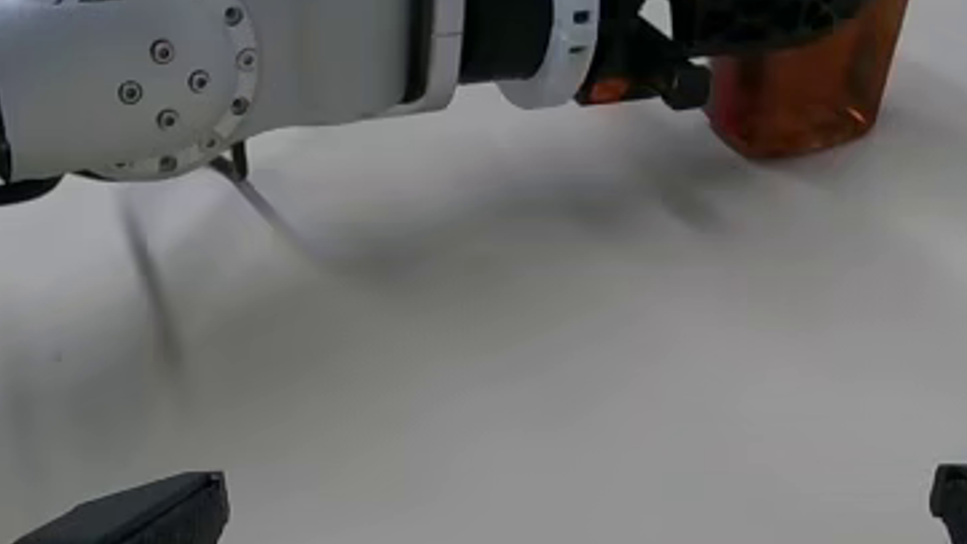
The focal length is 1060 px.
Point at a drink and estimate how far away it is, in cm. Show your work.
Pixel: (804, 60)
Endpoints: (721, 139), (901, 27)
Size in the image = √((901 − 721)² + (139 − 27)²) = 212 px
Real size ≈ 6.8 cm
Depth = focal length × real size / size in the image = 1060 × 6.8 / 212 = 34.0 cm
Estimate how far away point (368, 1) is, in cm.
28.0
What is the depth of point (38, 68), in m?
0.244
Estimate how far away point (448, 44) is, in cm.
29.4
